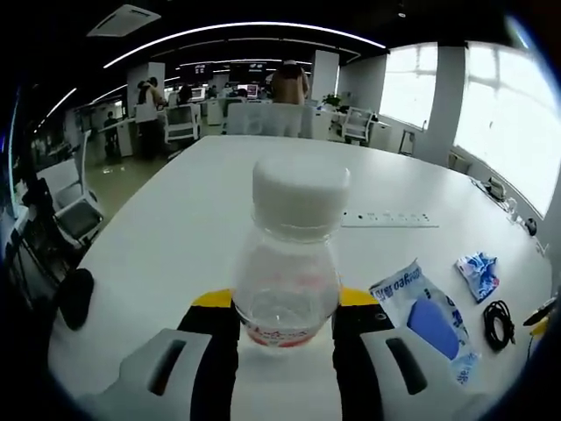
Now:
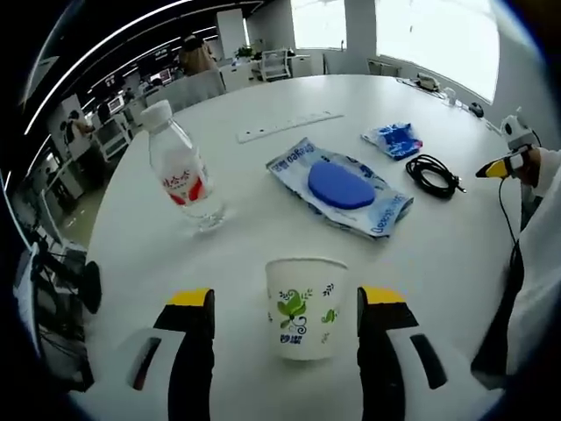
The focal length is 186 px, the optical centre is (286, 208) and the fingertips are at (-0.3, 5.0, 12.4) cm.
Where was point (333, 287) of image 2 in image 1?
out of view
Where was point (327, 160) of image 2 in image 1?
[428, 295]
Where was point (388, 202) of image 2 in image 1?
[464, 360]
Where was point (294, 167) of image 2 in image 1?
[397, 298]
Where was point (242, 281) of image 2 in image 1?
out of view
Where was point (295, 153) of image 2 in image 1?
[404, 279]
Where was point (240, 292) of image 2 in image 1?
out of view
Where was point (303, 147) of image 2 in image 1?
[412, 272]
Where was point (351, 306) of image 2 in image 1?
out of view
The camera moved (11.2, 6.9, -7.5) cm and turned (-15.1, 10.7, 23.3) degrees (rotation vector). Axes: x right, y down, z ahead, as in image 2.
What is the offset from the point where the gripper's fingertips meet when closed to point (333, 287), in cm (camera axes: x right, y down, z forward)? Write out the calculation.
Match in image 1: out of view, so can't triangulate
Depth by eye ≈ 13.1 cm
Right of the camera ≈ 3.7 cm
Down from the camera ≈ 6.1 cm
From the fingertips = (right, down, depth) − fingertips = (3.7, 6.1, 13.1) − (-0.3, 5.0, 12.4) = (4.0, 1.1, 0.7) cm
Would the fingertips close on that exact spot? maybe
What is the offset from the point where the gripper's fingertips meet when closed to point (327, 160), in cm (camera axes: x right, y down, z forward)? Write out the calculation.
Match in image 1: (428, 295)
Lens distortion: too large to triangulate
Depth by eye ≈ 30.4 cm
Right of the camera ≈ 7.0 cm
Down from the camera ≈ -8.3 cm
From the fingertips = (right, down, depth) − fingertips = (7.0, -8.3, 30.4) − (-0.3, 5.0, 12.4) = (7.3, -13.3, 18.0) cm
Would the fingertips close on that exact spot? no
